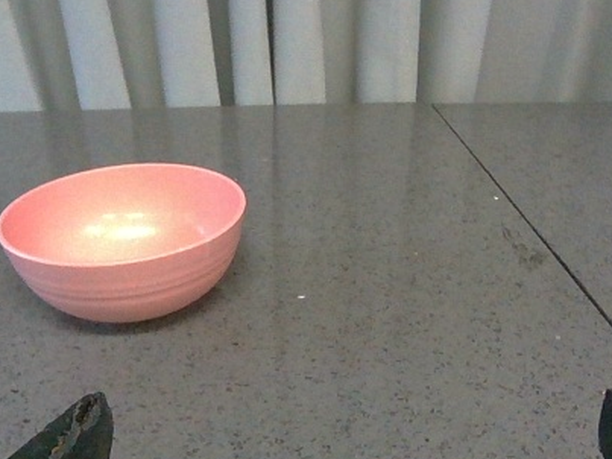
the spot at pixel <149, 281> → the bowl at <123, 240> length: 11.0 centimeters
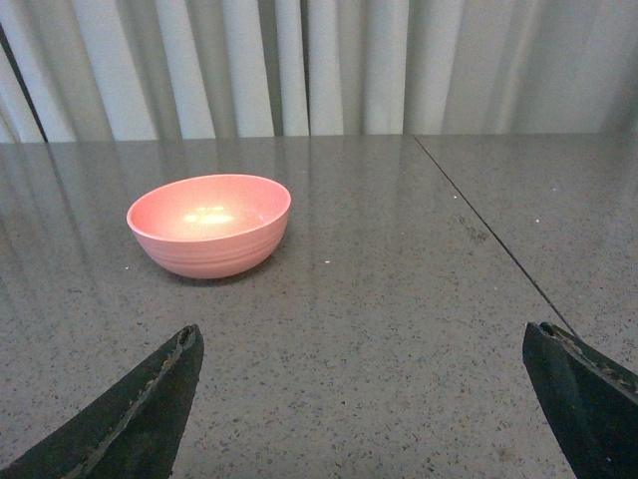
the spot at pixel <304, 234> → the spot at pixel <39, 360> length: 24.0 centimeters
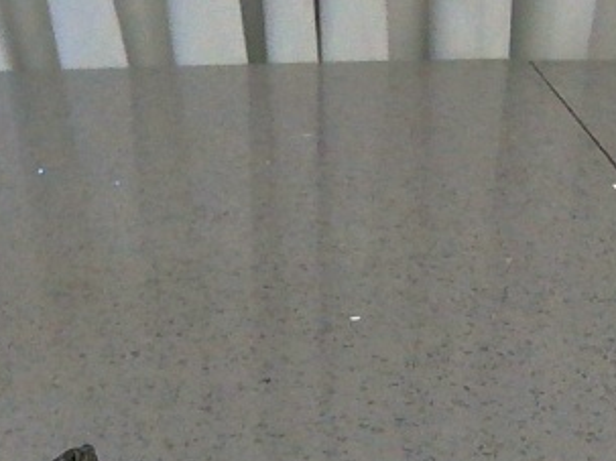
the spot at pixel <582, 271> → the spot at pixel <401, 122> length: 23.3 centimeters
